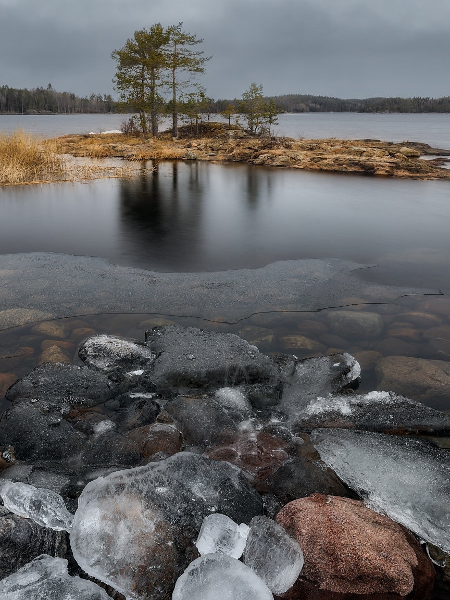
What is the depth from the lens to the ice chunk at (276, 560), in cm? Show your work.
Edge pixels: (249, 526), (298, 576)
Actual size across the view ≈ 30.3 cm
Apparent size = √((298 − 249)² + (576 − 526)²) = 70 px
Focal length ≈ 490 px
Depth = focal length × actual size ÷ apparent size = 490 × 30.3 ÷ 70 = 212.1 cm
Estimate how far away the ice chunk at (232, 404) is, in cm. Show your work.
Edge pixels: (221, 388), (249, 418)
Actual size across the view ≈ 29.4 cm
Apparent size = √((249 − 221)² + (418 − 388)²) = 41 px
Depth = focal length × actual size ÷ apparent size = 490 × 29.4 ÷ 41 = 351.4 cm
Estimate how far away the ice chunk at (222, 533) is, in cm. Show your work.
Edge pixels: (199, 531), (245, 546)
Actual size across the view ≈ 21.6 cm
Apparent size = √((245 − 199)² + (546 − 531)²) = 48 px
Depth = focal length × actual size ÷ apparent size = 490 × 21.6 ÷ 48 = 220.5 cm
